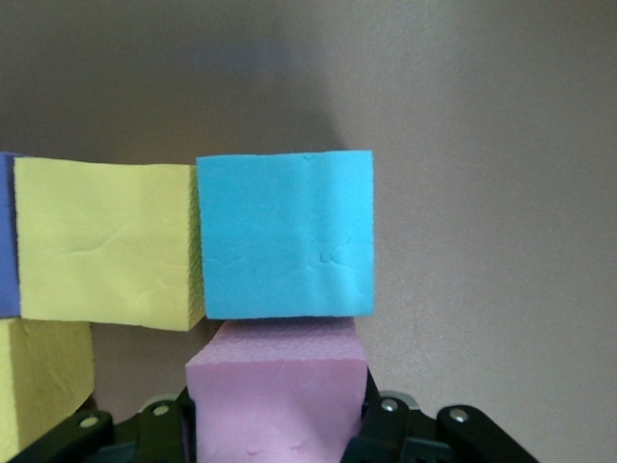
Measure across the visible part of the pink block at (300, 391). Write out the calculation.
Actual size: about 5.3 cm
Edges: (190, 391), (364, 391)
Size in the image = 364 - 190 = 174 px
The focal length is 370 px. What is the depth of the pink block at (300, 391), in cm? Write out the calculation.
Depth = focal length * actual size / size in the image = 370 * 5.3 / 174 = 11.3 cm
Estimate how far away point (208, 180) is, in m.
0.125
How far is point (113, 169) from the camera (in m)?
0.126
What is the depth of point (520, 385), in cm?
19.4
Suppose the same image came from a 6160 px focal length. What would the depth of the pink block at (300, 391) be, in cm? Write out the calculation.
Depth = focal length * actual size / size in the image = 6160 * 5.3 / 174 = 187.6 cm
